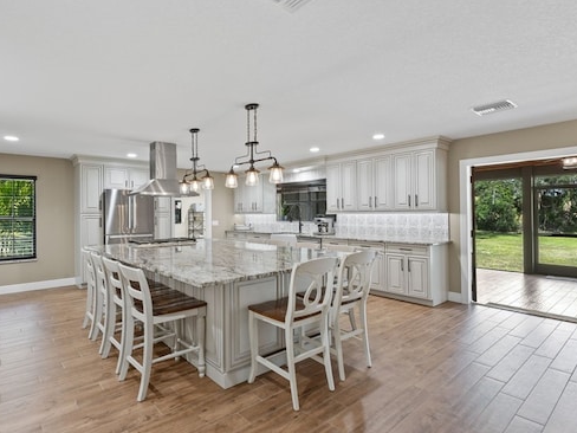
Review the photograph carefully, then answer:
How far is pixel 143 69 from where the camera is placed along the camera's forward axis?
2.56 m

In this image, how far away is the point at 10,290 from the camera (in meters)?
5.75

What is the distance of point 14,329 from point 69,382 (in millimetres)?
1871

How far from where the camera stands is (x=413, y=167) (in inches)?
212

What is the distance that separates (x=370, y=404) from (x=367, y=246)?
332 centimetres

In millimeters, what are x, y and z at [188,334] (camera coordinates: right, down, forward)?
(-919, 1074, 3148)

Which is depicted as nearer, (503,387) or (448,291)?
(503,387)

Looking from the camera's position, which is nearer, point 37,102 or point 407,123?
point 37,102

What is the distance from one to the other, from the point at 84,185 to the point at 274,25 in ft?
18.1

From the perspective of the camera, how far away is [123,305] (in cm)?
274

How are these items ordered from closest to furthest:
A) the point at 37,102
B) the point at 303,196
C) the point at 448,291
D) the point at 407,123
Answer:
the point at 37,102 → the point at 407,123 → the point at 448,291 → the point at 303,196

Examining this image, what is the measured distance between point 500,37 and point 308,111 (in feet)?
6.22

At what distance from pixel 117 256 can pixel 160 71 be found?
1.93 m

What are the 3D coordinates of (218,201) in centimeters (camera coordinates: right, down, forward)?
(-176, -37, 852)

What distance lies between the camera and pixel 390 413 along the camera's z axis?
2.34 m

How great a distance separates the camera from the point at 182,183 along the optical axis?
4.69 metres

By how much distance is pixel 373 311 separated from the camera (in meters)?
4.73

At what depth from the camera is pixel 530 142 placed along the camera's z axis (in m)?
4.57

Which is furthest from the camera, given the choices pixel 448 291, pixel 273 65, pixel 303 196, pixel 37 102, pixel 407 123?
pixel 303 196

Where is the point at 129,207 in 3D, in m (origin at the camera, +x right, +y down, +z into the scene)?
(-3.03, -0.17, 6.46)

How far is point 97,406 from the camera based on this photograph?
7.76ft

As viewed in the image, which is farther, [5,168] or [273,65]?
[5,168]

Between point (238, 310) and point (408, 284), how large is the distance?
3.26 m
